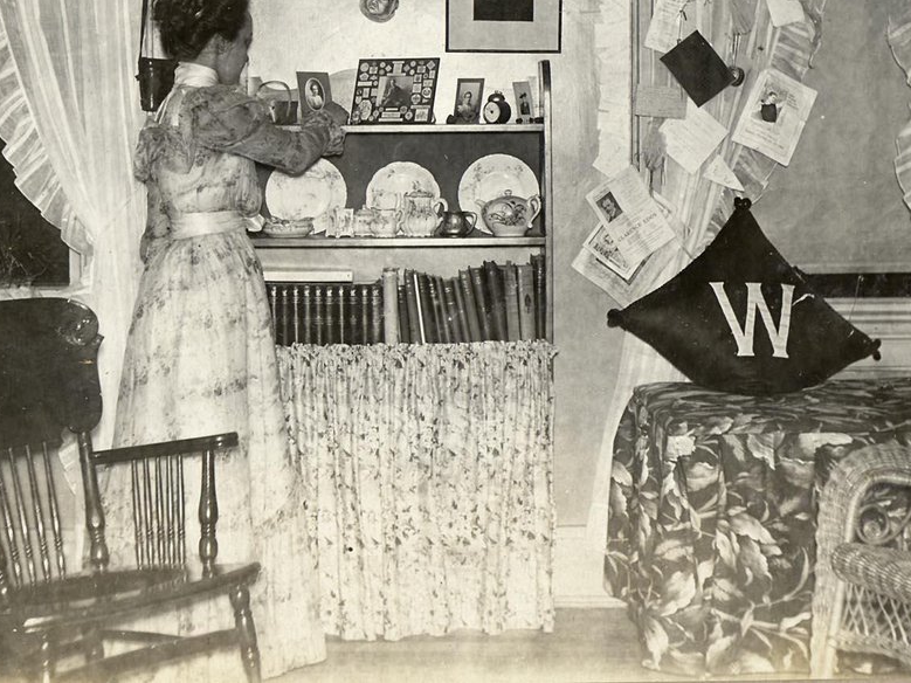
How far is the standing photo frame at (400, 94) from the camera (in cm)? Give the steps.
Endpoints: (353, 90), (436, 90)
Actual size ~ 25.0 cm
Size in pixels = 436 - 353 = 83 px
Focal length ~ 1050 px
Distance = focal length * actual size / size in pixels = 1050 * 25.0 / 83 = 316.3 cm
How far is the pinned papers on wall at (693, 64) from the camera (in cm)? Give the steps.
Endpoints: (678, 42), (719, 94)
Actual size ~ 20.5 cm
Size in pixels = sqrt((719 - 678)**2 + (94 - 42)**2) = 66 px
Distance = focal length * actual size / size in pixels = 1050 * 20.5 / 66 = 326.1 cm
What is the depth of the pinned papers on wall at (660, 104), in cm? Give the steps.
Endpoints: (633, 101), (688, 103)
Actual size ~ 16.9 cm
Size in pixels = sqrt((688 - 633)**2 + (103 - 101)**2) = 55 px
Distance = focal length * actual size / size in pixels = 1050 * 16.9 / 55 = 322.6 cm
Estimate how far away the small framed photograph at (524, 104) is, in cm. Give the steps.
Endpoints: (523, 80), (527, 123)
Actual size ~ 13.3 cm
Size in pixels = sqrt((527 - 523)**2 + (123 - 80)**2) = 43 px
Distance = focal length * actual size / size in pixels = 1050 * 13.3 / 43 = 324.8 cm
